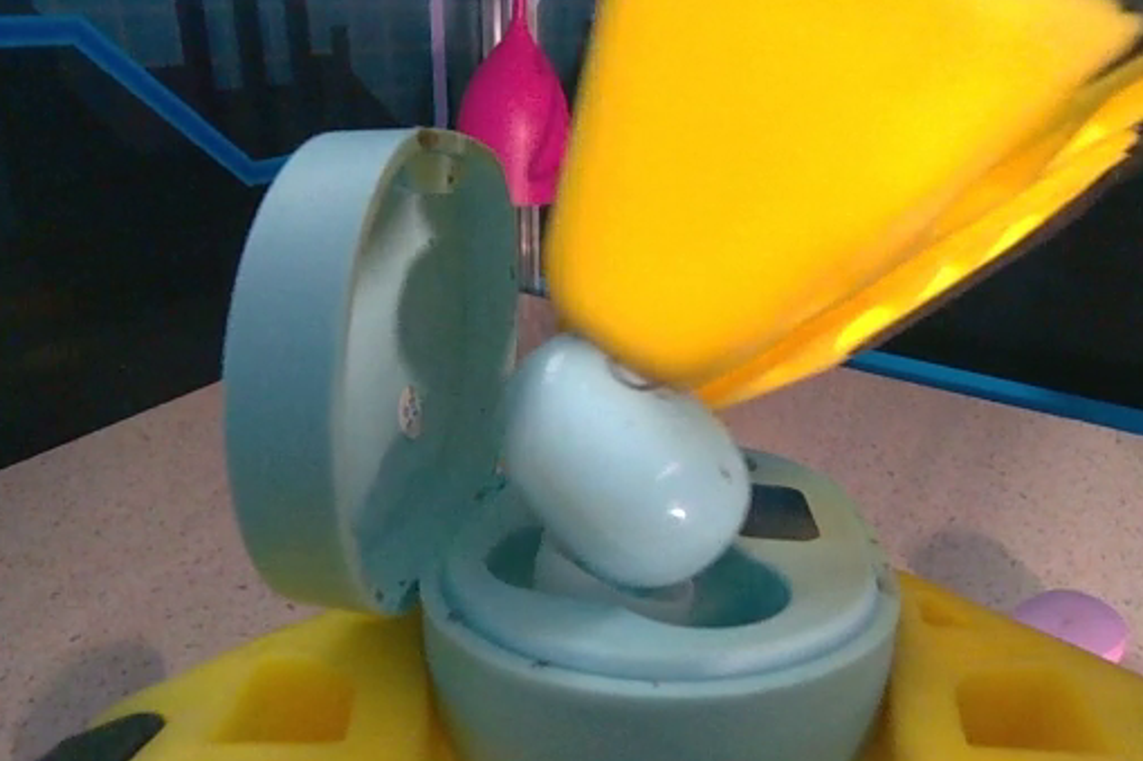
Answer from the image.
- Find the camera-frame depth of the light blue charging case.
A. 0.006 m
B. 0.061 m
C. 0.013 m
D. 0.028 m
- B
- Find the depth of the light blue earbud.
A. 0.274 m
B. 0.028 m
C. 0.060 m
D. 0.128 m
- C
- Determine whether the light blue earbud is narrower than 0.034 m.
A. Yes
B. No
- A
